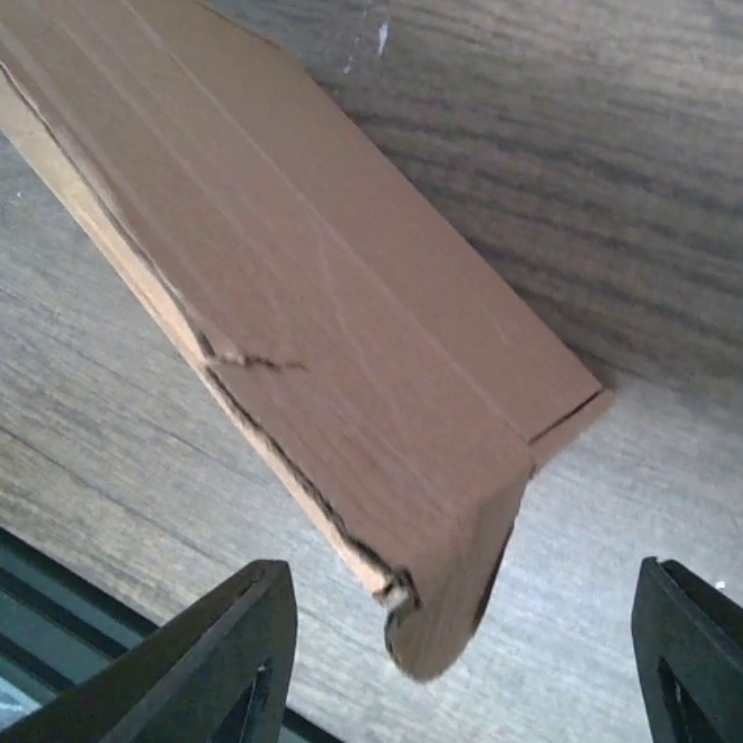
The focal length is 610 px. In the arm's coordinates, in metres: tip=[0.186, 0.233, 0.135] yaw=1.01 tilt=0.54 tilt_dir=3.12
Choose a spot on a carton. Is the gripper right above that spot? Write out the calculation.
Carton: at (400, 477)
Going straight down, the gripper lands at: (464, 596)
Gap right in the picture ≈ -0.008 m
Gap up in the picture ≈ 0.019 m
Picture right, in the arm's axes = (cos(yaw), sin(yaw)) = (cos(1.01), sin(1.01)) = (0.532, 0.847)
Picture up, in the arm's axes = (-sin(yaw), cos(yaw)) = (-0.847, 0.532)
Move = gap right * picture right + gap up * picture up = -0.008 * (0.532, 0.847) + 0.019 * (-0.847, 0.532) = (-0.020, 0.003) m
Target = tip + move = (0.186, 0.233) + (-0.020, 0.003) = (0.166, 0.236) m
Length of the move = sqrt((-0.020)^2 + 0.003^2) = 0.02022 m
Lined up (within 0.02 m)? 0.02022 >= 0.02, so no
